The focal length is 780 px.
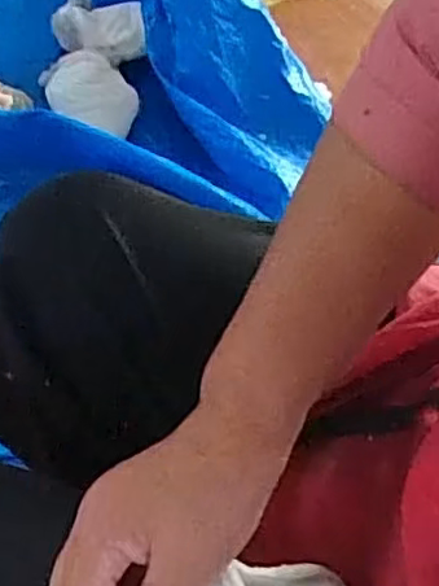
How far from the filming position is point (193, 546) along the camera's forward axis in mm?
332

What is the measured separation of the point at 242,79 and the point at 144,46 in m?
0.15

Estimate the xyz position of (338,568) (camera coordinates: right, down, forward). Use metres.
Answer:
(0.057, 0.132, 0.386)

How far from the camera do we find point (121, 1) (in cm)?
115.3

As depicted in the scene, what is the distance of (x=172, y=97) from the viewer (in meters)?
1.06

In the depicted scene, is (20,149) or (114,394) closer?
(114,394)

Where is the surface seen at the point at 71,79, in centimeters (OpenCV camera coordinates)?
(-20.6, -29.7, 106.2)

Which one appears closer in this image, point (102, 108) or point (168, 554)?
point (168, 554)

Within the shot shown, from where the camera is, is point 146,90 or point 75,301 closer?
point 75,301

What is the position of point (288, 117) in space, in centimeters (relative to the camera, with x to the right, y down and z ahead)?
(9.4, -24.4, 108.5)

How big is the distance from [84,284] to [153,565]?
18.4 centimetres

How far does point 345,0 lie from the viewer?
128.9 centimetres

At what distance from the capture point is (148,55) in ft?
3.48

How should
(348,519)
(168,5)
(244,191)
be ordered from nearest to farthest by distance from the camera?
(348,519) → (244,191) → (168,5)

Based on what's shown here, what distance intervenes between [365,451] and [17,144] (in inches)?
27.69

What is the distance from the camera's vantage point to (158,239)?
46.5 cm

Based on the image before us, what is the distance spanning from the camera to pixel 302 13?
125.3cm

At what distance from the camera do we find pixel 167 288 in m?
0.46

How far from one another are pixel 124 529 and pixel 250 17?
0.88 meters

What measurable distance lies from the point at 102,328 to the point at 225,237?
93 millimetres

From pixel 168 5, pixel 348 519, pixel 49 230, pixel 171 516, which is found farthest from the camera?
pixel 168 5

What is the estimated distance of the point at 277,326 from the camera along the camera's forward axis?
351 millimetres

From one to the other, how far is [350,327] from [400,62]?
11.8 centimetres
